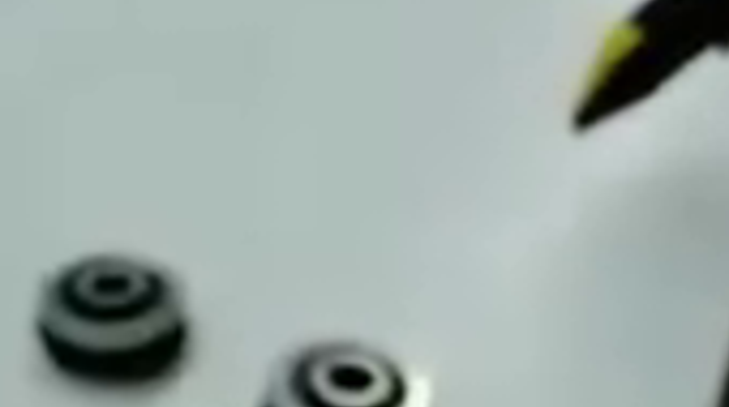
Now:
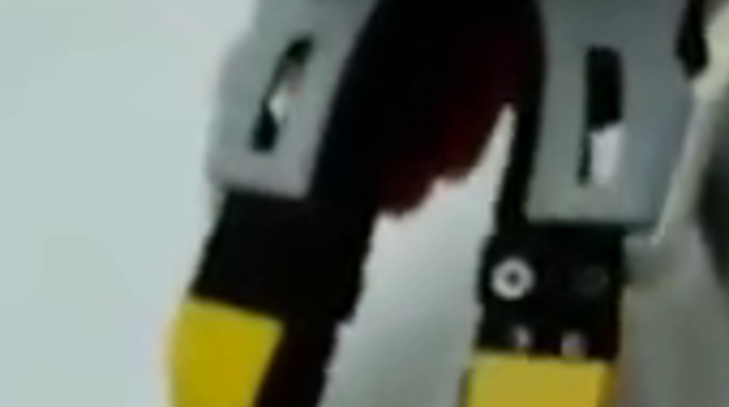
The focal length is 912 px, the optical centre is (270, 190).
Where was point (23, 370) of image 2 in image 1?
[253, 221]
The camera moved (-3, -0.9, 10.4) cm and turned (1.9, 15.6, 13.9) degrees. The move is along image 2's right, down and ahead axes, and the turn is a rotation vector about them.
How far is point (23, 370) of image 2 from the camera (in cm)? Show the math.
Match in image 1: (253, 221)
Lens distortion: too large to triangulate
Depth ~ 20.9 cm
